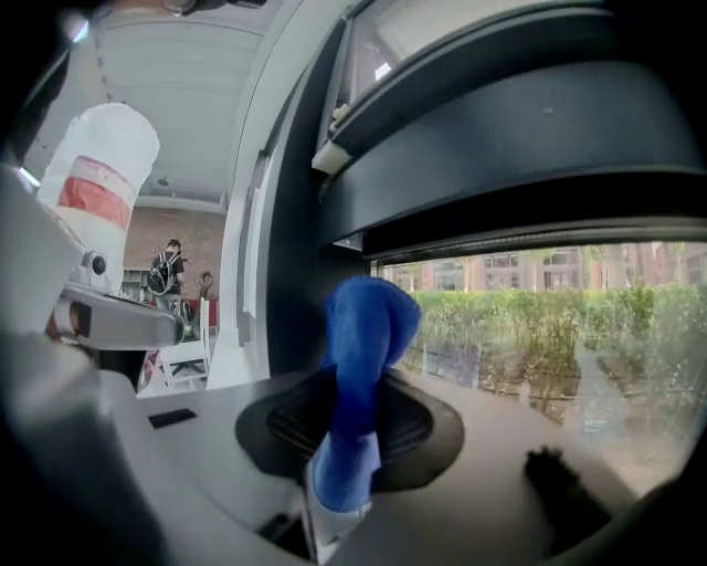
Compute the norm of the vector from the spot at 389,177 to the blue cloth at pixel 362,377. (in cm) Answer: 11.3
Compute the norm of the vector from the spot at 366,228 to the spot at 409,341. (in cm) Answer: 7.7
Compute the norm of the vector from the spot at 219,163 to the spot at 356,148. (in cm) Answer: 319.4
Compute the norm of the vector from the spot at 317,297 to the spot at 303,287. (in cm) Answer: 1.7
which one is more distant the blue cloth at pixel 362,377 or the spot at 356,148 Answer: spot at 356,148
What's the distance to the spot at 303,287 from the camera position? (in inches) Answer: 5.6
